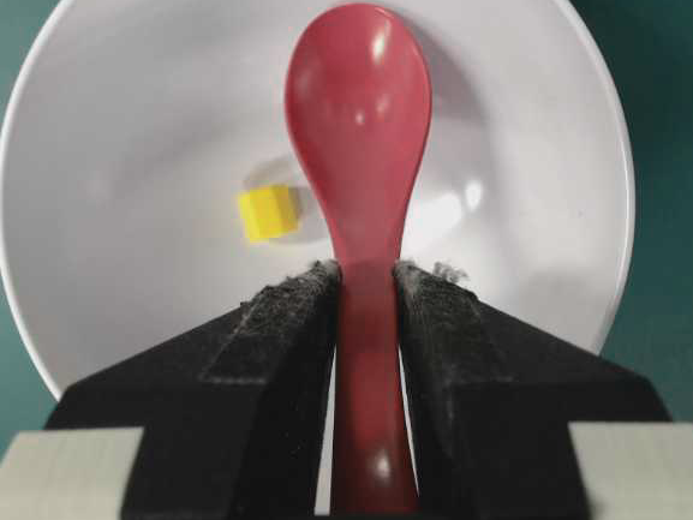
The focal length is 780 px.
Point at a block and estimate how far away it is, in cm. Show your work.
Position in the image: (268, 207)
Edges: (243, 218), (295, 205)
Span in pixels = √((295 − 243)² + (218 − 205)²) = 54 px
Real span ≈ 1.7 cm
Depth = focal length × real span / span in pixels = 780 × 1.7 / 54 = 24.6 cm
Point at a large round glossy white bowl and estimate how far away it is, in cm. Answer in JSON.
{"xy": [145, 117], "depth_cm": 22.7}
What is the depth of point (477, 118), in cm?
22.3
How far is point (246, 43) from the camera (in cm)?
22.8
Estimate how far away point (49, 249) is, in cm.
20.6
